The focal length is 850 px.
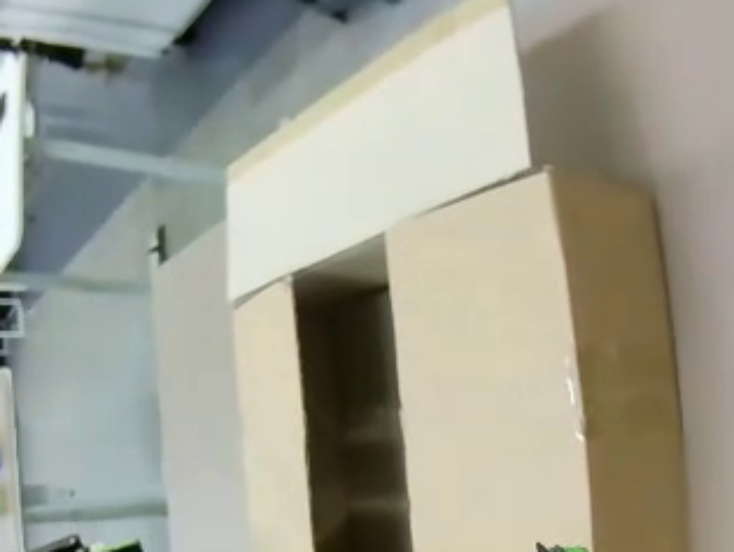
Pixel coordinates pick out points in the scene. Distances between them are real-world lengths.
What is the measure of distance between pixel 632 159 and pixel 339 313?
0.259 meters

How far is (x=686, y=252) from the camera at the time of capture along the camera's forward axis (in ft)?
1.556

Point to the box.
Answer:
[504,399]

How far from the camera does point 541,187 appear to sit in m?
0.427

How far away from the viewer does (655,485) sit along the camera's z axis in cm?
43.6

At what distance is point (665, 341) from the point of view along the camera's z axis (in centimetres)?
46.8

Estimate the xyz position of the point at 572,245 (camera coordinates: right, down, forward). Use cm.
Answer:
(10.4, -1.7, 42.4)

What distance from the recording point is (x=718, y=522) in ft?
1.446

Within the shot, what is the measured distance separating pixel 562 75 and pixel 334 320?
0.254m

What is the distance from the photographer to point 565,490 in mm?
406

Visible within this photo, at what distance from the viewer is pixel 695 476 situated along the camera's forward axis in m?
0.456

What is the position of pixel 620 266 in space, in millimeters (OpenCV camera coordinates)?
(139, -8, 451)

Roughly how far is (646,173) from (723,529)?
21.3cm

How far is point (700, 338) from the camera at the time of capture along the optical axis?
1.517ft
